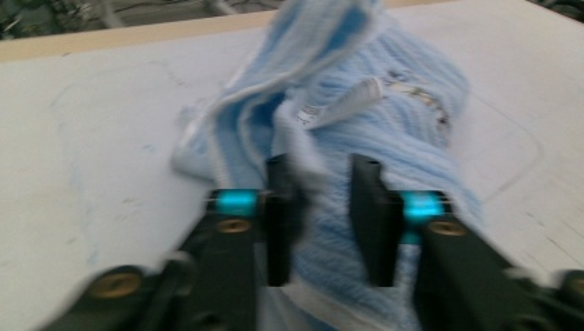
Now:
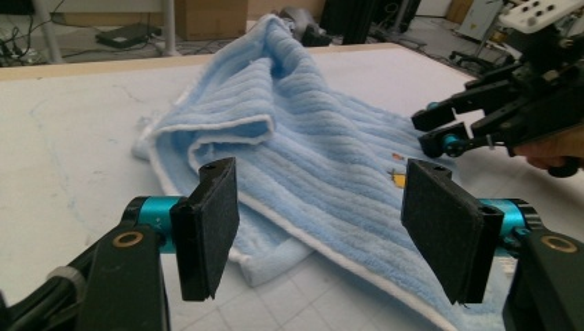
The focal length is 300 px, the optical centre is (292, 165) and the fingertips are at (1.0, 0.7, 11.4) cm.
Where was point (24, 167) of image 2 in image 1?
[37, 190]
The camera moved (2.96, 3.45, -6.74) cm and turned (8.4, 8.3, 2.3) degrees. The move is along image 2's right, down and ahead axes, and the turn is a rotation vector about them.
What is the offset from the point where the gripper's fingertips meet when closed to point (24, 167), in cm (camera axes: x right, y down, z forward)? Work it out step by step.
Same point in image 1: (37, 190)
Lens distortion: small
Corrected for the turn = (37, 190) rotated by (-8.4, -8.3, -2.3) degrees = (-56, 256)
Disparity in y = 256 - 167 = 89 px
Pixels from centre = 256 - 165 = 91 px
Depth = (focal length * move down - pixels from centre * move ahead) / disparity = (300 * 3.45 - 91 * (-6.74)) / 89 = (1035 - (-613.34)) / 89 = 1648.34 / 89 = 18.5 cm
Right of the camera ~ -16.7 cm
Down from the camera ~ 0.1 cm
From the fingertips = (right, down, depth) - fingertips = (-16.7, 0.1, 18.5) - (1.0, 0.7, 11.4) = (-17.7, -0.6, 7.1) cm
If I closed now, would that point be between the fingertips? no
